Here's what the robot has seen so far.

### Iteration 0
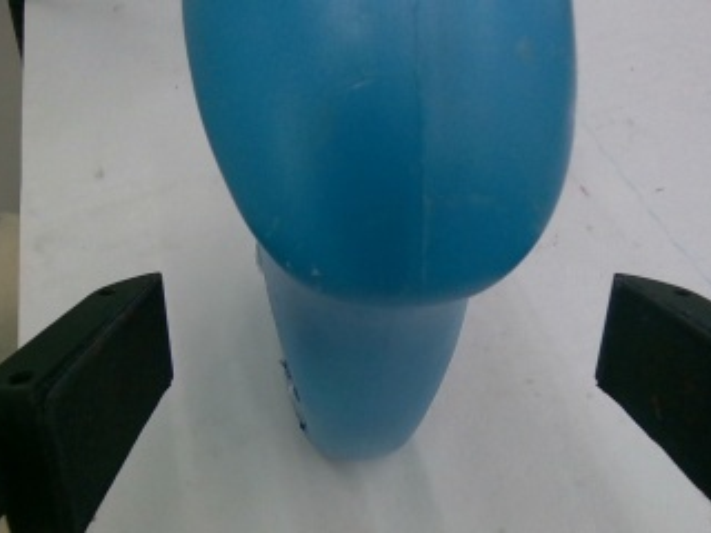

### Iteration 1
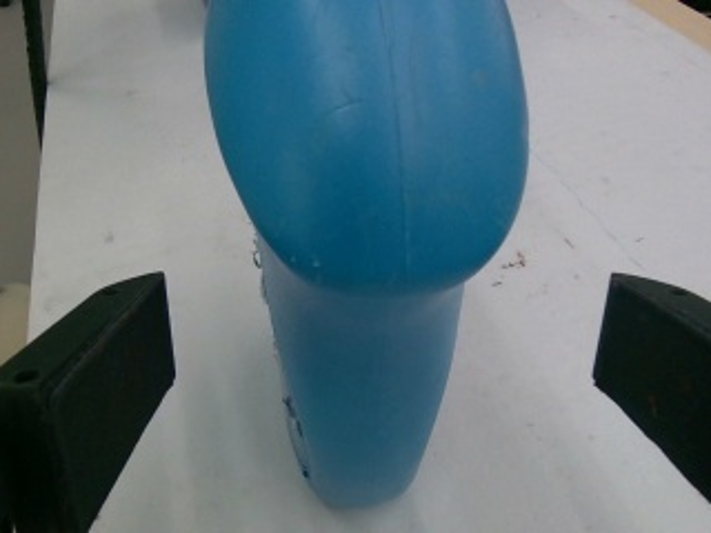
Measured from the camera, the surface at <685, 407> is 7.9 cm away.
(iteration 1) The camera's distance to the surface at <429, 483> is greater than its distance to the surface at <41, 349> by 12.0 cm.
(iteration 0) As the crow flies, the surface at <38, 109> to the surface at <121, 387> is 26.7 cm.
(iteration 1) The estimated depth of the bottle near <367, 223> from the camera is 6.7 cm.
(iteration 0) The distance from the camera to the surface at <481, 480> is 18.0 cm.
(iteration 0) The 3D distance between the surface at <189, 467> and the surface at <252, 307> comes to 6.9 cm.
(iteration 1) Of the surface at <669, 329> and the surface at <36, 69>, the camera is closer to the surface at <669, 329>.
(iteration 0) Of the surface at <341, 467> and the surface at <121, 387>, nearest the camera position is the surface at <121, 387>.
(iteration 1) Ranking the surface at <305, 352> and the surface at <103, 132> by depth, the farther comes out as the surface at <103, 132>.
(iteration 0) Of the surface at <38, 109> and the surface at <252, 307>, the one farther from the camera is the surface at <38, 109>.
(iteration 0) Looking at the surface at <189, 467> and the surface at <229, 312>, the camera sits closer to the surface at <189, 467>.
